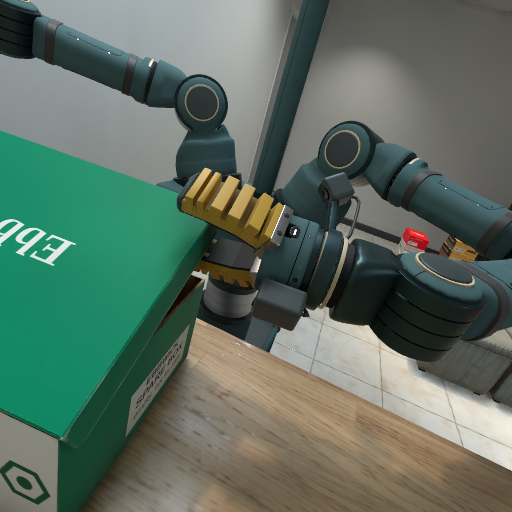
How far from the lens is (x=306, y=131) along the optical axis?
4.45 metres

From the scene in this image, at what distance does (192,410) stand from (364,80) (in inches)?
181.29

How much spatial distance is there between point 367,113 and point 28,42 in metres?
4.24

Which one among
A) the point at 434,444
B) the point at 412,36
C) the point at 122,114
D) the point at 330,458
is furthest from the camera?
the point at 412,36

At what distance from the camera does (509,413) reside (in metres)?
1.90

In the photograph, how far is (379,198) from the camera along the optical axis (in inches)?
173.36

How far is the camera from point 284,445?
323 millimetres

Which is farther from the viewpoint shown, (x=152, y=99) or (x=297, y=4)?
(x=297, y=4)

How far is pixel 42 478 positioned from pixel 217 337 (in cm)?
26.2

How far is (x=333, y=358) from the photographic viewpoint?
1.91m

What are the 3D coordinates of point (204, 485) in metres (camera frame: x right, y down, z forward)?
(-0.043, 0.193, 0.271)

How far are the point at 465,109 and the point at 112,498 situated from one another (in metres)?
4.76

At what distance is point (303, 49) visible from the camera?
25.46 inches

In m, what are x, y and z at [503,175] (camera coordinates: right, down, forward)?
(2.960, -0.963, 3.850)

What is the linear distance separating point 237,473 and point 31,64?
54.68 inches

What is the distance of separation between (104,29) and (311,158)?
11.688 feet

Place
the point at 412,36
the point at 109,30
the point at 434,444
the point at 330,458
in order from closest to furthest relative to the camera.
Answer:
the point at 330,458 < the point at 434,444 < the point at 109,30 < the point at 412,36

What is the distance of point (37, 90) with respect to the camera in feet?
3.76

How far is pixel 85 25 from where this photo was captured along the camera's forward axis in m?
1.22

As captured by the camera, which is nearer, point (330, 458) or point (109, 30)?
point (330, 458)

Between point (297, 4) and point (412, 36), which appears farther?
point (412, 36)

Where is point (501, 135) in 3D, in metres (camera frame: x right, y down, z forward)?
(2.849, -1.398, 3.735)

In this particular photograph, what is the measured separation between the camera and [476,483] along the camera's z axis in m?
0.34
